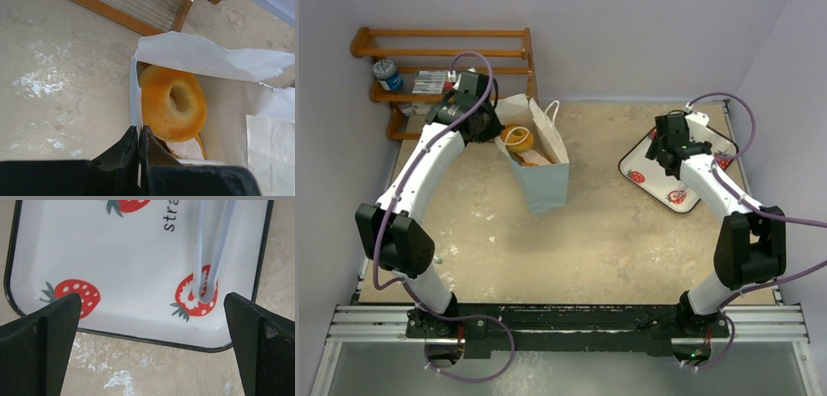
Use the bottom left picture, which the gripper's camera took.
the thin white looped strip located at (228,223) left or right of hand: right
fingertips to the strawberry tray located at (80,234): 15.4cm
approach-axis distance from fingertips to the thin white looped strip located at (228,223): 13.0cm
